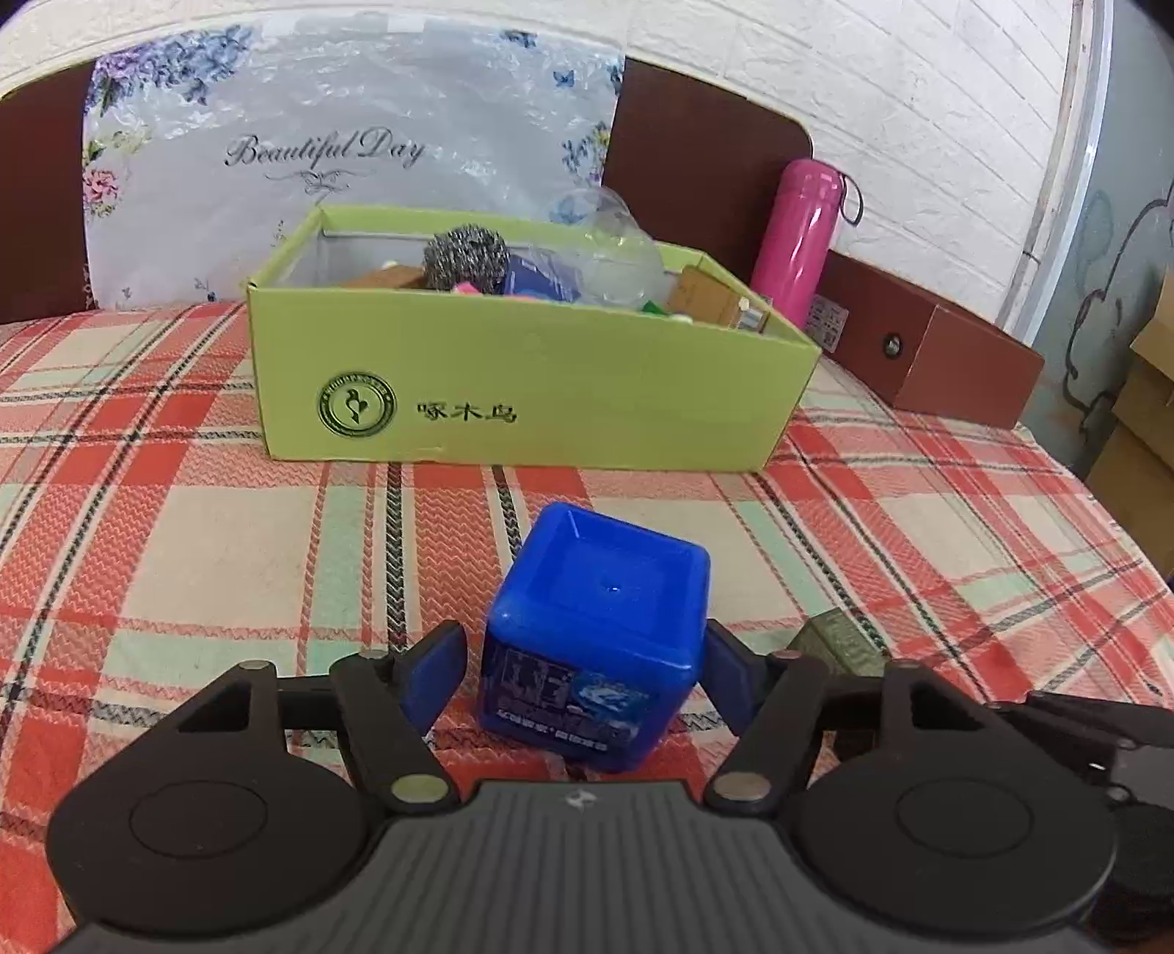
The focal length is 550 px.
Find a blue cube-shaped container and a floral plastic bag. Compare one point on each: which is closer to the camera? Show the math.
Blue cube-shaped container: at (599, 630), depth ≈ 12.2 cm
Floral plastic bag: at (344, 153), depth ≈ 35.0 cm
Comparison: 12.2 < 35.0
Closer: blue cube-shaped container
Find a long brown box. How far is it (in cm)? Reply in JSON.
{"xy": [932, 344], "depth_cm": 41.1}
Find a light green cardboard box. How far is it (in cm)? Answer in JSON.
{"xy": [529, 374], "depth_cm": 23.7}
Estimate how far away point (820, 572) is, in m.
0.256
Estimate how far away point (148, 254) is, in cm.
33.7
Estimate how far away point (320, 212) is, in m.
0.287
